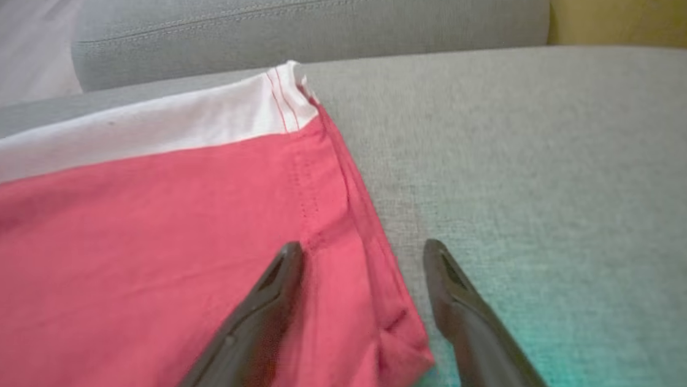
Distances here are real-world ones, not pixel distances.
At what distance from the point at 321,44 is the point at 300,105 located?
0.17m

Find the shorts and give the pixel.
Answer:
(150,257)

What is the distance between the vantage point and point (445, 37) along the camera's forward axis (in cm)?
31.3

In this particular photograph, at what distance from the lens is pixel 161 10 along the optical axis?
34.7 cm

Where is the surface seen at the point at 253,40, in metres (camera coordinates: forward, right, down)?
(0.330, -0.091, -0.155)

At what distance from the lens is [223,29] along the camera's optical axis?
0.33 meters

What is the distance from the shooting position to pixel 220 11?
333 millimetres

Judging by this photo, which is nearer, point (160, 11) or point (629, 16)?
point (629, 16)

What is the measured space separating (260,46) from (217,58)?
0.159ft

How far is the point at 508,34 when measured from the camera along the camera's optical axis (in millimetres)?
314

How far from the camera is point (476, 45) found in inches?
12.43

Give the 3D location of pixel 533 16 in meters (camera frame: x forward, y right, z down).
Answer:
(0.312, 0.194, -0.181)

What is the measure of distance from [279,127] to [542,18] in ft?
1.02

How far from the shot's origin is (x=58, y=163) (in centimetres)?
17.5

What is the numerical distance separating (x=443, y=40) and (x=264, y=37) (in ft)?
0.59

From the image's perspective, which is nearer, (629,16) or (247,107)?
(247,107)

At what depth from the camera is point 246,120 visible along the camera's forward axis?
7.47 inches
